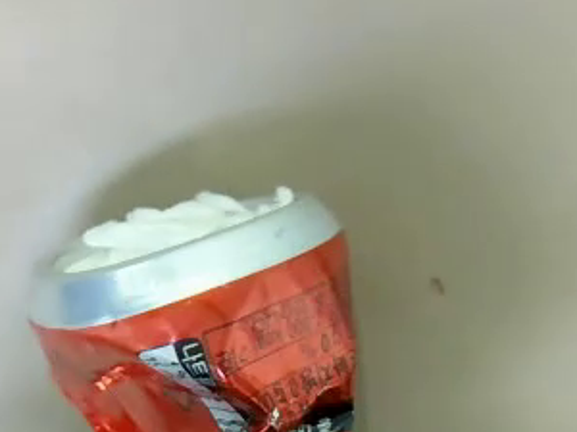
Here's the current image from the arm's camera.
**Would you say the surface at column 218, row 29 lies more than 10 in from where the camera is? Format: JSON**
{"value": false}

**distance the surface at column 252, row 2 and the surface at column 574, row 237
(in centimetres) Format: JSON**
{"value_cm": 7.9}

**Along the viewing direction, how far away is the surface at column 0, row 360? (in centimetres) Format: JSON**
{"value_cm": 13.6}

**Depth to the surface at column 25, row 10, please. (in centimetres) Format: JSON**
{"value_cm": 12.0}

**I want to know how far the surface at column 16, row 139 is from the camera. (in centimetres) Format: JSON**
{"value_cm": 12.5}

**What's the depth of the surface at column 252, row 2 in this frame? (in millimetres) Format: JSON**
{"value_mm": 123}

